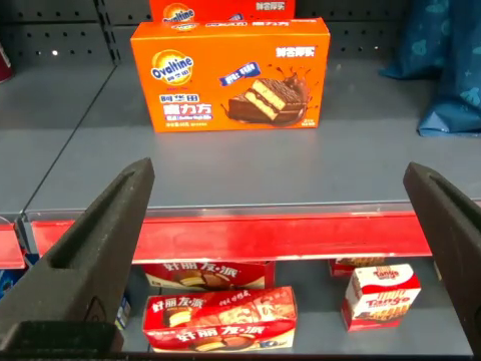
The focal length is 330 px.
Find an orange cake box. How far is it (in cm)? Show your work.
Location: (231, 73)
Edge pixels: (139, 78), (325, 72)
Apparent size = sqrt((325 - 139)^2 + (78 - 72)^2) = 186 px
Physical size ≈ 17.1 cm
Distance from the camera = focal length * physical size / apparent size = 330 * 17.1 / 186 = 30.3 cm
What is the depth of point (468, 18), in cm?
29.5
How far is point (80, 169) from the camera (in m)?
0.30
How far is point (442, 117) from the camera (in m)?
0.32
